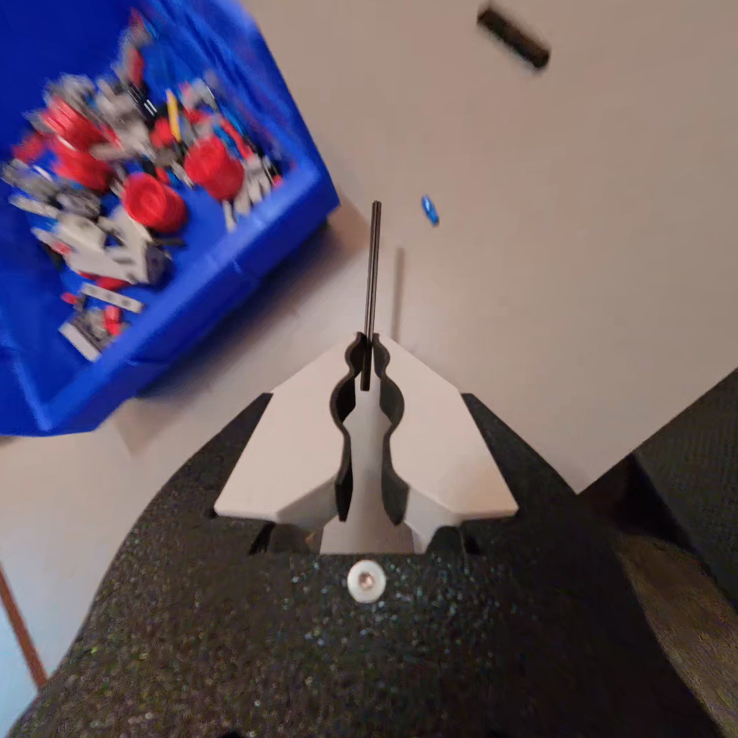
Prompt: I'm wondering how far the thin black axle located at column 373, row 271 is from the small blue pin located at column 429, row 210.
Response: approximately 5.9 centimetres

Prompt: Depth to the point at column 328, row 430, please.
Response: approximately 8.3 centimetres

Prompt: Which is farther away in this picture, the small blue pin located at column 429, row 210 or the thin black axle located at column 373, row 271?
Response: the small blue pin

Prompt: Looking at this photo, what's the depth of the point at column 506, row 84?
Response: approximately 18.5 centimetres

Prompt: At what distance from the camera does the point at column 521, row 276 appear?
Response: approximately 17.0 centimetres

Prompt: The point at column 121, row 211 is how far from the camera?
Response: approximately 21.9 centimetres

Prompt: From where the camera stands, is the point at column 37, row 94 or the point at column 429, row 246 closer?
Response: the point at column 429, row 246

